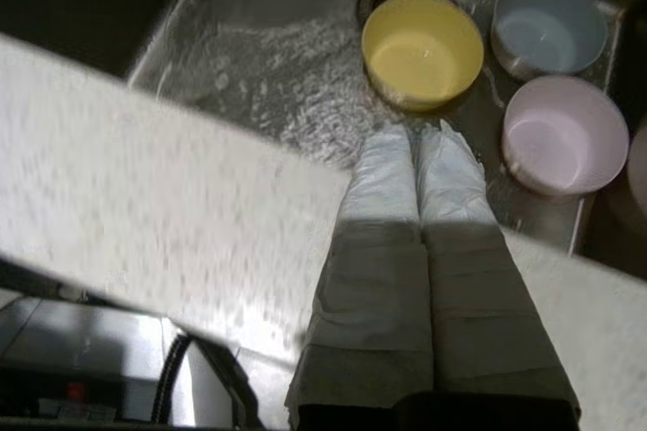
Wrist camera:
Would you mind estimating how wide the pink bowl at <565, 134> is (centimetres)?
10.4 cm

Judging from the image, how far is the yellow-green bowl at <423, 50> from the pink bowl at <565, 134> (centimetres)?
15.2 cm

